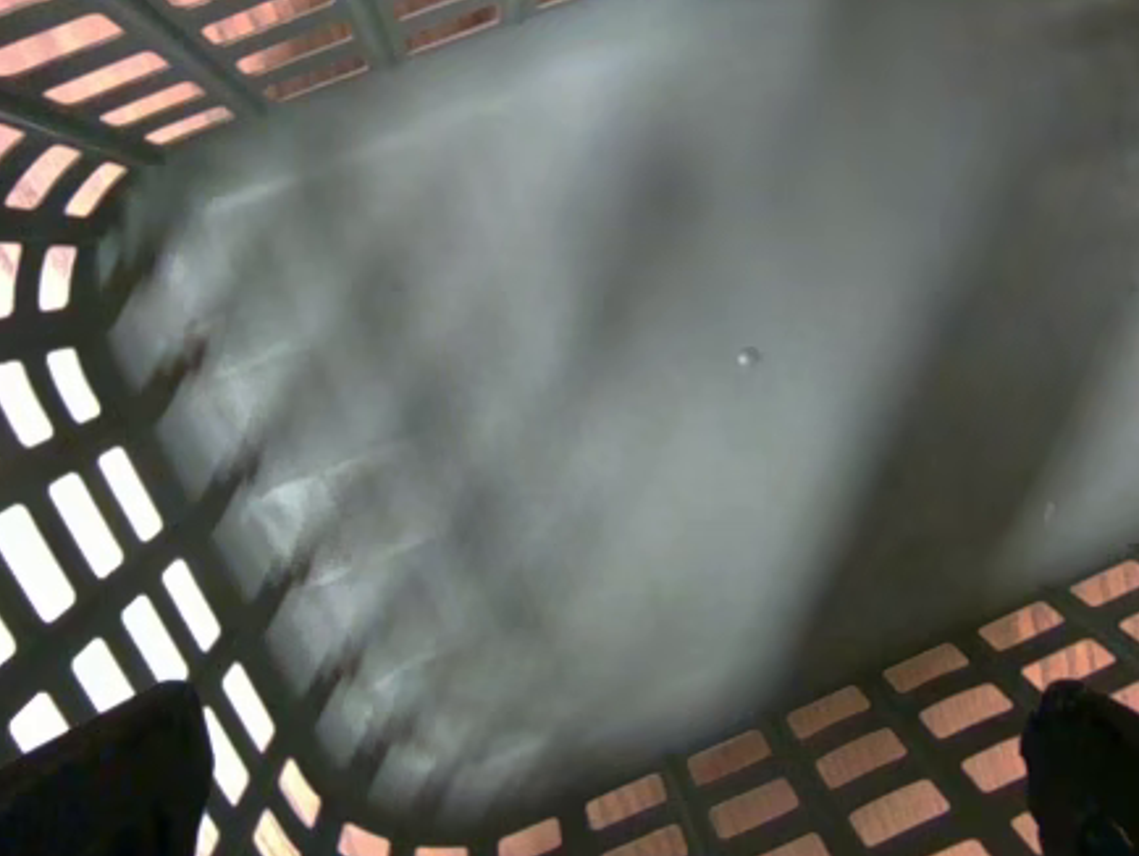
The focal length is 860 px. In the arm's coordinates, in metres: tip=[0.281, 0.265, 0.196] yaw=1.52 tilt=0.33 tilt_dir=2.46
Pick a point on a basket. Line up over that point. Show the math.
Basket: pixel (6, 581)
Going straight down, the gripper lands at: (495, 428)
Gap right in the picture ≈ -0.105 m
Gap up in the picture ≈ -0.013 m
Picture right, in the arm's axes = (cos(yaw), sin(yaw)) = (cos(1.52), sin(1.52)) = (0.051, 0.999)
Picture up, in the arm's axes = (-sin(yaw), cos(yaw)) = (-0.999, 0.051)
Move = gap right × picture right + gap up × picture up = -0.105 × (0.051, 0.999) + (-0.013) × (-0.999, 0.051) = (0.008, -0.106) m
Target = tip + move = (0.281, 0.265) + (0.008, -0.106) = (0.289, 0.159) m
Length of the move = √(0.008² + (-0.106)²) = 0.106 m
Lined up before the move (within 0.02 m)? 0.106 ≥ 0.02, so no
